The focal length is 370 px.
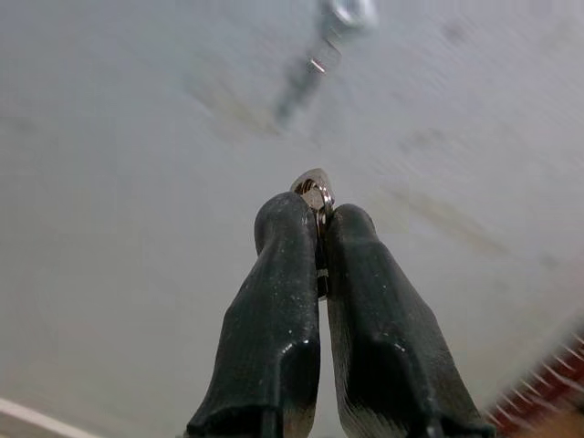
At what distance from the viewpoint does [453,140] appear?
42.6 cm

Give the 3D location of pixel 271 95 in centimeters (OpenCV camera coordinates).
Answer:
(-2.9, -13.1, 42.9)

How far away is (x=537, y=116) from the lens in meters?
0.41

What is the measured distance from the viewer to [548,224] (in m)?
0.45

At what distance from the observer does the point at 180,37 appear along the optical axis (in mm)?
421

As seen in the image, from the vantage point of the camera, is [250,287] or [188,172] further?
[188,172]

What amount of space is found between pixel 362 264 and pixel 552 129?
444mm

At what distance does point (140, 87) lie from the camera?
446 mm

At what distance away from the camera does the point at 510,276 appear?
0.48m

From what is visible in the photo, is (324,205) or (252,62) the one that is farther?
(252,62)

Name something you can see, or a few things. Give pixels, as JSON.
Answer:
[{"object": "key ring", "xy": [315, 193]}]

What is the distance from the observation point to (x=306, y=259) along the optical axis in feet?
0.24

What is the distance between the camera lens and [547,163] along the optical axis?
0.42 m

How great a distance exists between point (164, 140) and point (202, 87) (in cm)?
8.4

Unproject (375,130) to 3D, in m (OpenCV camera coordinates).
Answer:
(0.090, -0.092, 0.430)

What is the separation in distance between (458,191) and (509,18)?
0.18 m

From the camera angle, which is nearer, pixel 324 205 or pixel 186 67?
pixel 324 205

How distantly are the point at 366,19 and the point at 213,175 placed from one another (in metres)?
0.25
